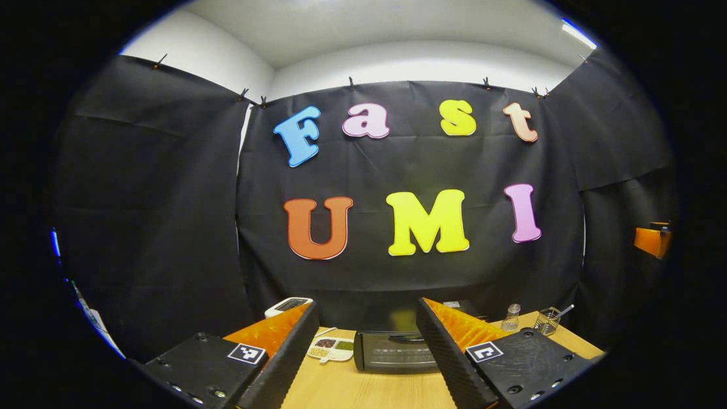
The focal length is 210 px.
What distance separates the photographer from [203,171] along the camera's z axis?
2.509 ft

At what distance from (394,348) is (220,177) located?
107.0 cm

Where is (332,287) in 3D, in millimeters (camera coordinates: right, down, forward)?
(-138, 411, 834)

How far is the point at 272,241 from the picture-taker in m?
0.911

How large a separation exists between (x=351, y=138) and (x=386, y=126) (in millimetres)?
183

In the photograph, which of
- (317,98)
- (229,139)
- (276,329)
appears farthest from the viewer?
(317,98)

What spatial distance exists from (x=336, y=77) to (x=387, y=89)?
2.552 ft

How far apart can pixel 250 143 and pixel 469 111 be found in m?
1.228

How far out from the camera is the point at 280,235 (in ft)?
3.002

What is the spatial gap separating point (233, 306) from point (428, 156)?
4.194 ft

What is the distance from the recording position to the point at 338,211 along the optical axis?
2.976 feet

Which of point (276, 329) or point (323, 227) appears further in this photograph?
point (323, 227)

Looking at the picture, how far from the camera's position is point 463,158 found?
889 millimetres

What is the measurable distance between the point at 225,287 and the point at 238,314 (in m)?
0.184

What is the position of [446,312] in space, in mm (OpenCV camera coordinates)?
(52, 77, 107)

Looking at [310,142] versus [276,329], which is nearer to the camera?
[276,329]

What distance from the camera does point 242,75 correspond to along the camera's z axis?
129.5cm

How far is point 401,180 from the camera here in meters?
0.913

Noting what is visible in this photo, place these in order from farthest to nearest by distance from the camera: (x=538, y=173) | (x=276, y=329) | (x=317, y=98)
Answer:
(x=317, y=98) → (x=538, y=173) → (x=276, y=329)

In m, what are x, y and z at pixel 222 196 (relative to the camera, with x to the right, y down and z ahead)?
(-0.701, -0.056, 0.862)

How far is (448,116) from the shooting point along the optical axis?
0.939 metres

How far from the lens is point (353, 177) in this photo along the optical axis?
93.4cm

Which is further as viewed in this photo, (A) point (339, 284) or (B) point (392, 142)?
(B) point (392, 142)
